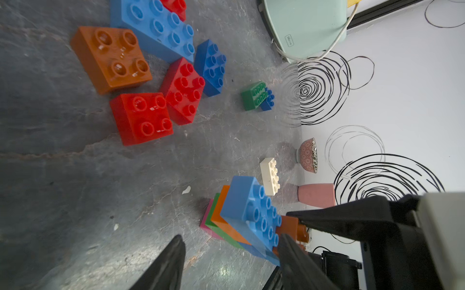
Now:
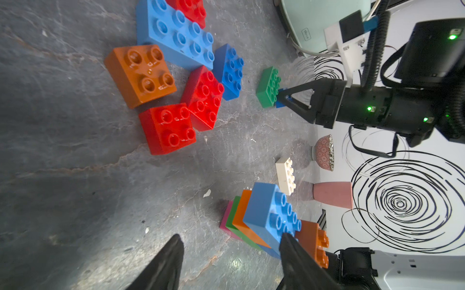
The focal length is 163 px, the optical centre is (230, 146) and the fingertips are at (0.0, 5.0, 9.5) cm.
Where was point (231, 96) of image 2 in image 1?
[212, 91]
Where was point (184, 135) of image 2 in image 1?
[160, 125]
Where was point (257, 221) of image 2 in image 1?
[234, 214]
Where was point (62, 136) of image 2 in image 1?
[14, 117]
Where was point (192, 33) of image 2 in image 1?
[171, 23]
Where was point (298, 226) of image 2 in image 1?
[278, 221]
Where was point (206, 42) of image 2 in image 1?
[186, 34]
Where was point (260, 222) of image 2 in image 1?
[237, 215]
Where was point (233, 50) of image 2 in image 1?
[215, 46]
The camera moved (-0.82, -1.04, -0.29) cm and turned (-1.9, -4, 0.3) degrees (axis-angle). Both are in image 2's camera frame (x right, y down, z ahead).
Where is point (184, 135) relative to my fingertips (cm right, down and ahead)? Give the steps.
In image 1: (160, 125)
Lens distortion: small
With the camera's turn undone = (160, 125) rotated by (1.9, 4, -0.3) degrees = (173, 120)
Disparity in y = 120 − 135 = -15 px
Pixels from centre = 120 − 146 = -26 px
Depth = (focal length × move down − pixels from centre × move ahead) / disparity = (163 × (-1.04) − (-26) × (-0.29)) / (-15) = (-169.52 − 7.54) / (-15) = -177.06 / (-15) = 11.8 cm
Right of the camera = (x − centre x) × depth / focal length = (184 − 230) × 11.8 / 163 = -3.3 cm
Down from the camera = (y − centre y) × depth / focal length = (135 − 146) × 11.8 / 163 = -0.8 cm
Offset = (right, down, depth) − fingertips = (-3.3, -0.8, 11.8) − (0.0, 5.0, 9.5) = (-3.3, -5.8, 2.3) cm
If I closed now, would that point be between the fingertips? no
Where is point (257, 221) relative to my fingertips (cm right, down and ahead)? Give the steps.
In image 1: (234, 214)
Lens distortion: small
With the camera's turn undone = (234, 214) rotated by (1.9, 4, -0.3) degrees = (246, 208)
Disparity in y = 208 − 221 = -13 px
Pixels from centre = 208 − 146 = 62 px
Depth = (focal length × move down − pixels from centre × move ahead) / disparity = (163 × (-1.04) − 62 × (-0.29)) / (-13) = (-169.52 − (-17.98)) / (-13) = -151.54 / (-13) = 11.7 cm
Right of the camera ≈ 2.0 cm
Down from the camera ≈ 5.1 cm
Offset = (right, down, depth) − fingertips = (2.0, 5.1, 11.7) − (0.0, 5.0, 9.5) = (2.0, 0.1, 2.2) cm
If I closed now, would that point be between the fingertips? no
